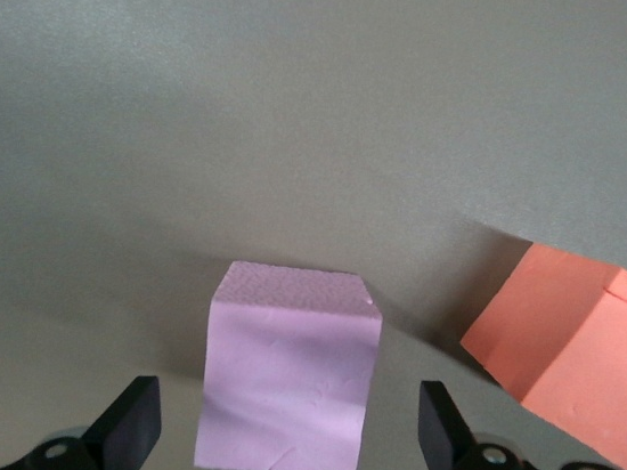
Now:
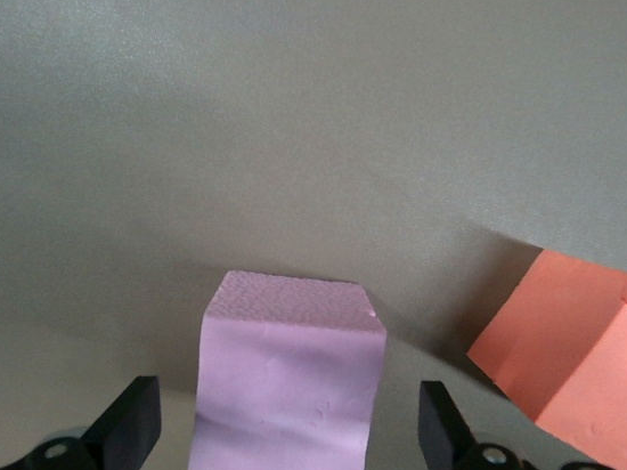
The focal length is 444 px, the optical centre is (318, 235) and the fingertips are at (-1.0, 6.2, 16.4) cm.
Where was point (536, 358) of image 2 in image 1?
[523, 344]
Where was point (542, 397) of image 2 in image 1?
[527, 380]
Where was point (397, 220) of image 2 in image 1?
[393, 214]
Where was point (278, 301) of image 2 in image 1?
[281, 289]
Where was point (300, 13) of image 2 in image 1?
[303, 16]
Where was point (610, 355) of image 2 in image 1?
[591, 341]
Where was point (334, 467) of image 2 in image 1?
[332, 443]
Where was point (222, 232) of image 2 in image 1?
[228, 224]
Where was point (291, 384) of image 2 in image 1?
[293, 365]
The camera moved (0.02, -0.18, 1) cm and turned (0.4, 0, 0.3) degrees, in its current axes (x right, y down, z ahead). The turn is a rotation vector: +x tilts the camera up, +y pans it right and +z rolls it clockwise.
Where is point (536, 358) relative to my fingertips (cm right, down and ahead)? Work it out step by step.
Same point in image 1: (523, 344)
Lens distortion: small
With the camera's turn undone = (523, 344) rotated by (-0.4, 0, -0.3) degrees = (524, 346)
Shift in x = 524 - 536 = -12 px
Pixels from centre = 524 - 318 = 206 px
Depth = (focal length * move right - pixels from centre * move ahead) / shift = (444 * 0.02 - 206 * 1) / (-12) = (8.88 - 206) / (-12) = -197.12 / (-12) = 16.4 cm
Right of the camera: about 8.2 cm
Down from the camera: about 4.6 cm
Offset = (right, down, depth) - fingertips = (8.2, 4.6, 16.4) - (-1.0, 6.2, 16.4) = (9.2, -1.6, 0.0) cm
Would the fingertips close on that exact spot? no
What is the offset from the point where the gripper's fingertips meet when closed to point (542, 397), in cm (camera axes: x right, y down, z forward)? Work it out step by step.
Same point in image 1: (527, 380)
Lens distortion: small
With the camera's turn undone = (527, 380) rotated by (-0.4, 0, -0.3) degrees = (528, 382)
Shift in y = 382 - 397 = -15 px
Pixels from centre = 382 - 235 = 147 px
Depth = (focal length * move down - pixels from centre * move ahead) / shift = (444 * (-0.18) - 147 * 1) / (-15) = (-79.92 - 147) / (-15) = -226.92 / (-15) = 15.1 cm
Right of the camera = (x - centre x) * depth / focal length = (542 - 318) * 15.1 / 444 = 7.6 cm
Down from the camera = (y - centre y) * depth / focal length = (397 - 235) * 15.1 / 444 = 5.5 cm
Offset = (right, down, depth) - fingertips = (7.6, 5.5, 15.1) - (-1.0, 6.2, 16.4) = (8.6, -0.7, -1.3) cm
Would the fingertips close on that exact spot? no
